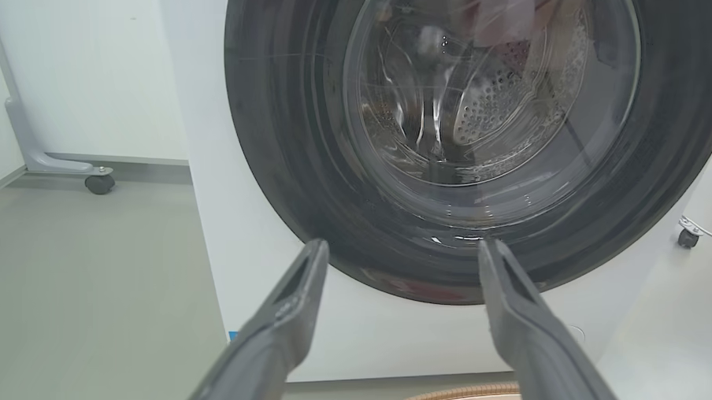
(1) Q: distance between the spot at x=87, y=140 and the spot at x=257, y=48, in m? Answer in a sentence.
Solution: A straight line from the spot at x=87, y=140 to the spot at x=257, y=48 would be 1.180 m long.
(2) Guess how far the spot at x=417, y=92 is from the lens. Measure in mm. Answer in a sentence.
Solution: The z-distance from the camera to the spot at x=417, y=92 is 435 mm.
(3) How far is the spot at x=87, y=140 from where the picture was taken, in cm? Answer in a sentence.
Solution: The spot at x=87, y=140 sits 126.5 cm from the camera.
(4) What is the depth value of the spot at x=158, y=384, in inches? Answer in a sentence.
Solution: The range from the camera to the spot at x=158, y=384 is 23.9 in.
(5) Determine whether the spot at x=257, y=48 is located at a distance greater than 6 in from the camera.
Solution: Yes.
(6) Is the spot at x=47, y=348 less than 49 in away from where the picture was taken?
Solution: Yes.
